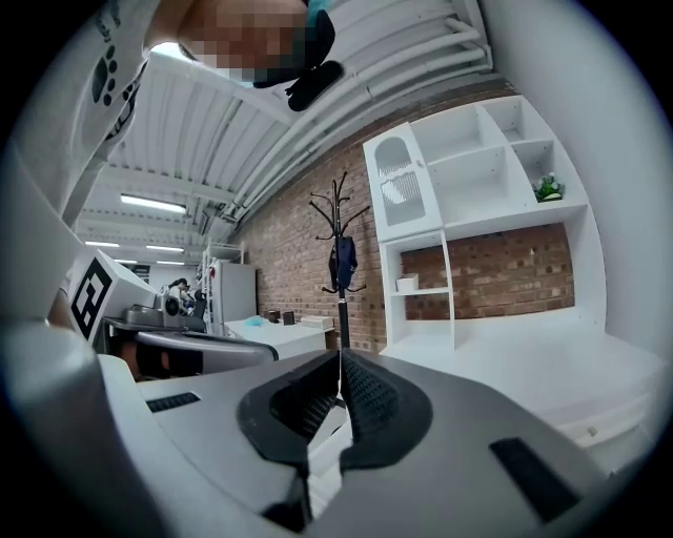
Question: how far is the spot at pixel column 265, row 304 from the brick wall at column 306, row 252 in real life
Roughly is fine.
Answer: approx. 4 ft

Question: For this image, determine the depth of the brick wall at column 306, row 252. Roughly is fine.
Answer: approx. 5 ft

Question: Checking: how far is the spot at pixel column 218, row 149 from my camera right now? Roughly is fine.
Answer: approx. 5 ft

